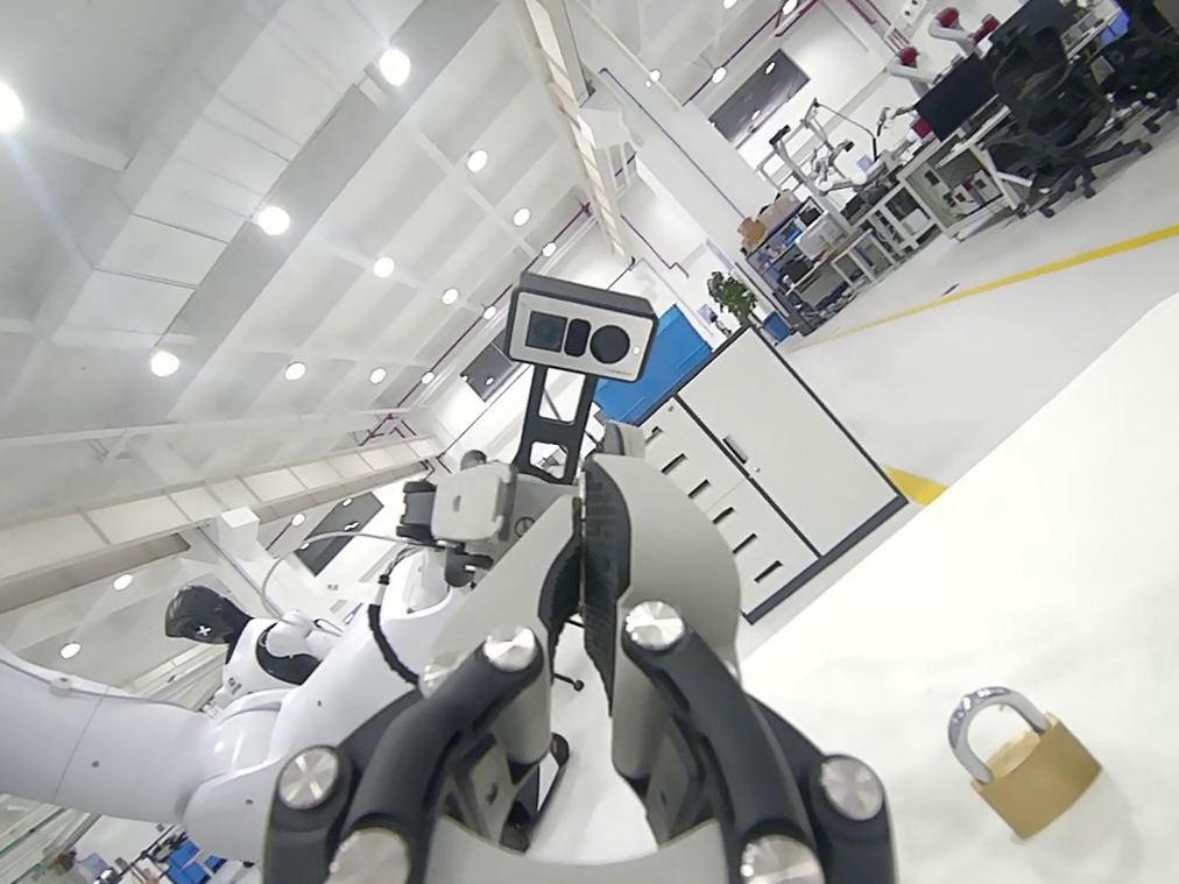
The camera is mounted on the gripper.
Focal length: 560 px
Q1. How wide is the padlock where the fingers would close on it?
A1. 4.3 centimeters

Q2. If you measured the padlock with a tape, what would you get along its longest side?
A2. 6.2 centimeters

